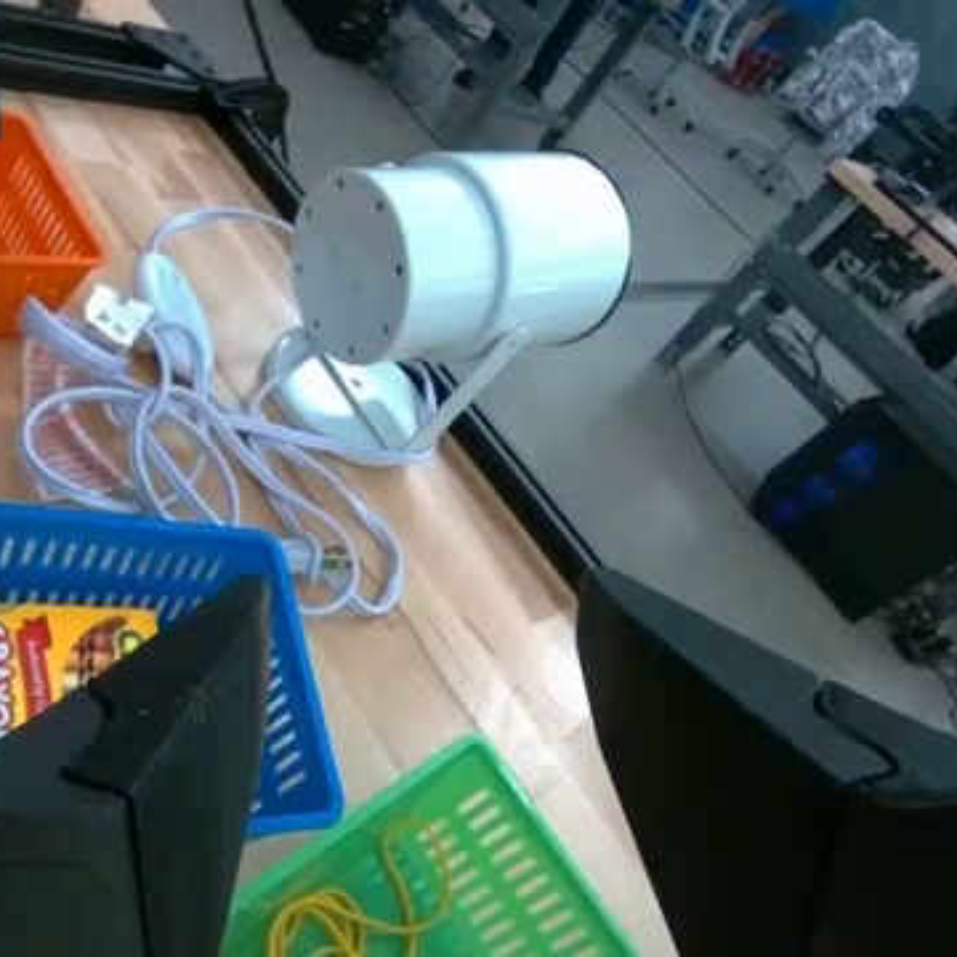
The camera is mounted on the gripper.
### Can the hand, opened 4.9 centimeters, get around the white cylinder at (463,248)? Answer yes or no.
no

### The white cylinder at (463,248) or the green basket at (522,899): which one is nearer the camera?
the green basket

